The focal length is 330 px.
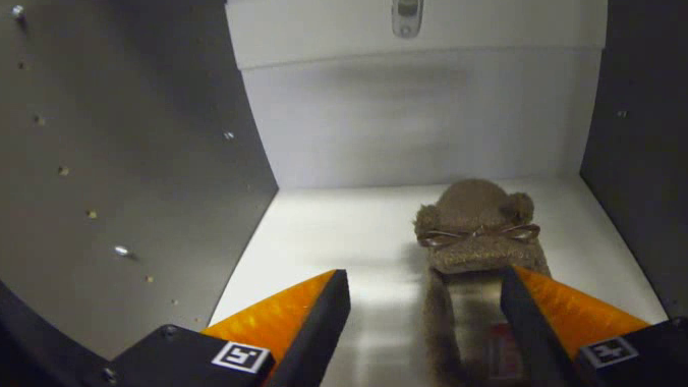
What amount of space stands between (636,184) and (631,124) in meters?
0.06

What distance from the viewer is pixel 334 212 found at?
1.082ft

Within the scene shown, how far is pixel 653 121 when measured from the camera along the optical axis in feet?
0.50

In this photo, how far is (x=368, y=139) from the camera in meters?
0.31

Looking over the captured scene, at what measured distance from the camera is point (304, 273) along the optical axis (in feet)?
0.89

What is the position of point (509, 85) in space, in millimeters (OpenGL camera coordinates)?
(141, 106, -247)

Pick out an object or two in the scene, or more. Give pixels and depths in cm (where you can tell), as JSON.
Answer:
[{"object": "fuzzy slipper", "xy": [477, 291]}, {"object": "shoe cabinet", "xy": [336, 239], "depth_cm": 29.7}]

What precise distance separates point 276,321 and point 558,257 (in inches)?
8.41

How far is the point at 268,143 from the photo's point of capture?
340 millimetres

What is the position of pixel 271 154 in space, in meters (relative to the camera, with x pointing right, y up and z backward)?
(-0.078, 0.045, -0.348)

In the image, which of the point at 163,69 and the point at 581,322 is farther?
the point at 163,69

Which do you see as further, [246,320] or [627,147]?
[627,147]

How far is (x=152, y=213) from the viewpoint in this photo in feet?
0.64

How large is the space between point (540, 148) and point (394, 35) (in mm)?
191

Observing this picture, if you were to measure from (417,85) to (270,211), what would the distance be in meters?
0.21

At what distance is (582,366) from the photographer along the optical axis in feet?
0.20

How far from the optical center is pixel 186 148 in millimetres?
230

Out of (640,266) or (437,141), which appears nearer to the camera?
(640,266)
